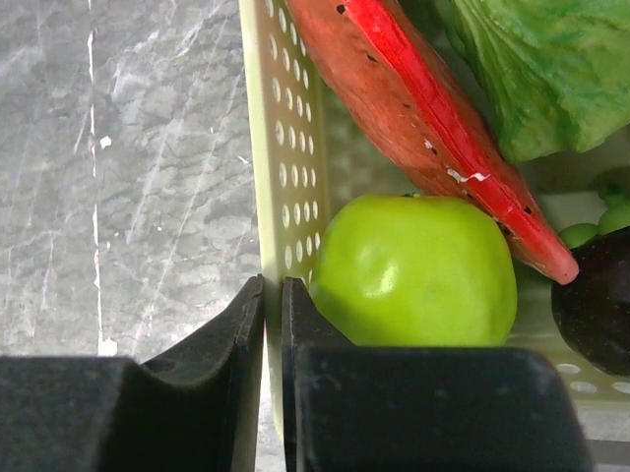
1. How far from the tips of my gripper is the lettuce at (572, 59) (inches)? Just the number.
4.7
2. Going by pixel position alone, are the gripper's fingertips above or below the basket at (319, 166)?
below
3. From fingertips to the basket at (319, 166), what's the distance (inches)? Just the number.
3.0
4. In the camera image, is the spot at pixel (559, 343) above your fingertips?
no
